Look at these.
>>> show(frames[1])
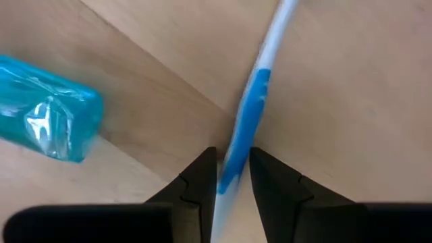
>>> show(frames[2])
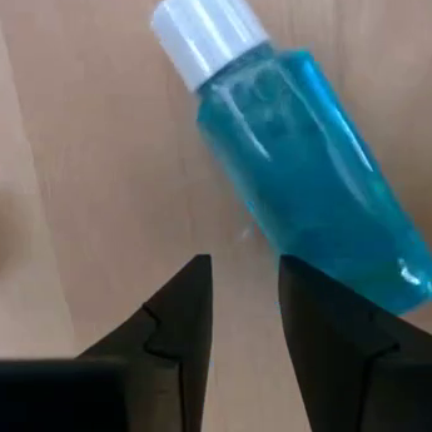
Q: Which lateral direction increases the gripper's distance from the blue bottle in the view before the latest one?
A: Right.
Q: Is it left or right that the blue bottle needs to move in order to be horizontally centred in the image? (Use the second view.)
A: Left.
